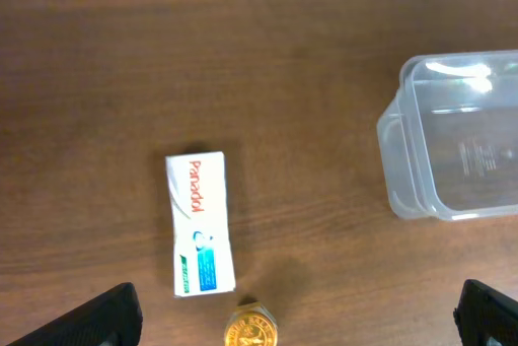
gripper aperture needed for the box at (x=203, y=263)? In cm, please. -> 4.5
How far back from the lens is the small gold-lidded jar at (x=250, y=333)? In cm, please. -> 25.0
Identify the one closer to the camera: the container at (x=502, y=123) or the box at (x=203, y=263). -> box
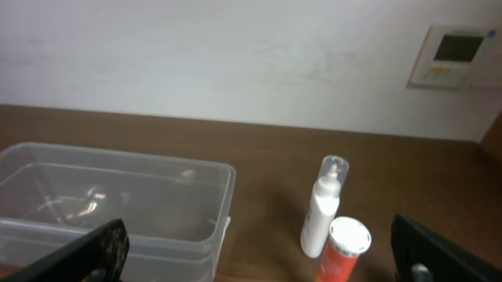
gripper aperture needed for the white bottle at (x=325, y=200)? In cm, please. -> 2.9
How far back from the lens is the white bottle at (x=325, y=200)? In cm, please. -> 29.8
